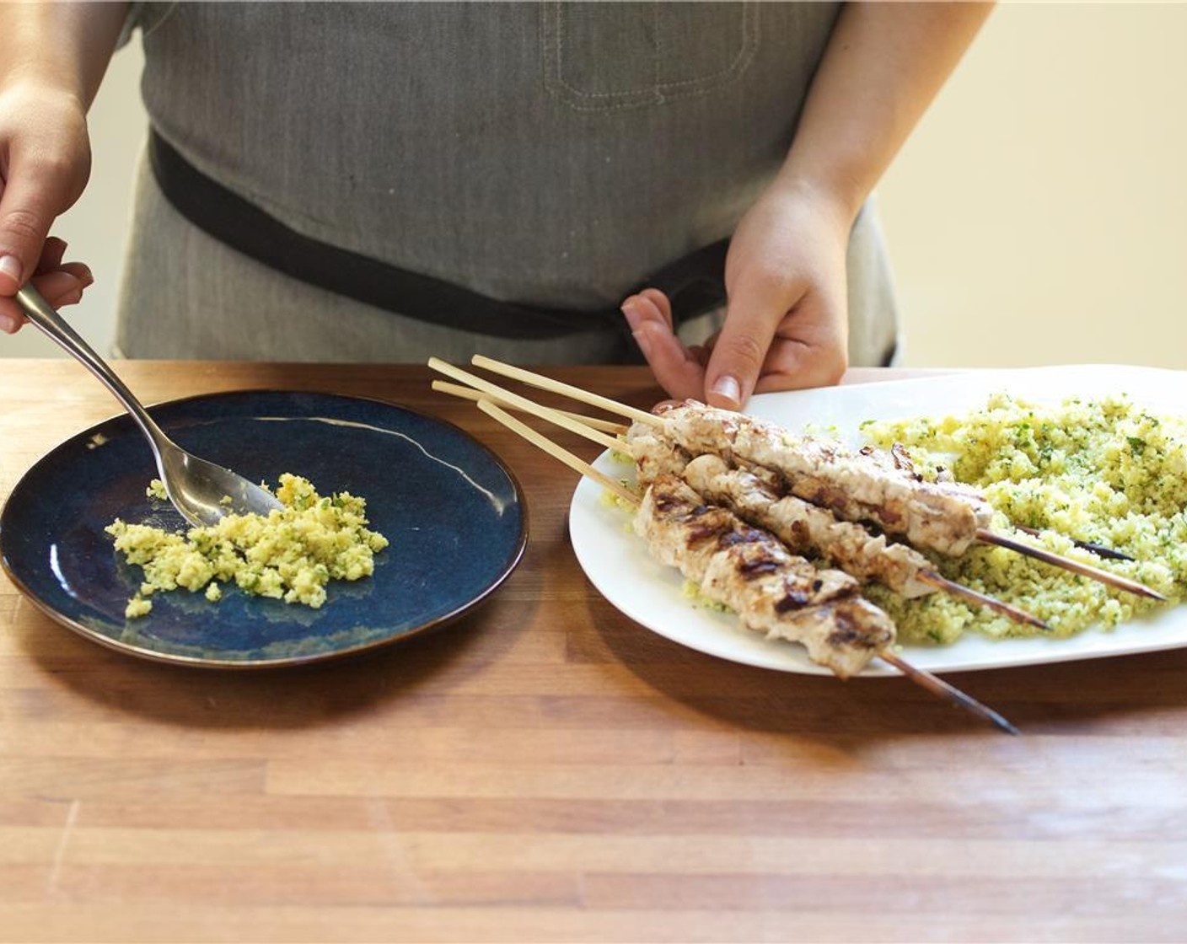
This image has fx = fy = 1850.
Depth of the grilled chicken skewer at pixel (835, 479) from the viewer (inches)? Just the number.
29.9
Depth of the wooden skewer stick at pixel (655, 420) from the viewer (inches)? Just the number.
31.6
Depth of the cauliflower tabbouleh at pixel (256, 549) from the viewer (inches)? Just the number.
29.4
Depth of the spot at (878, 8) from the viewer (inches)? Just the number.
38.7
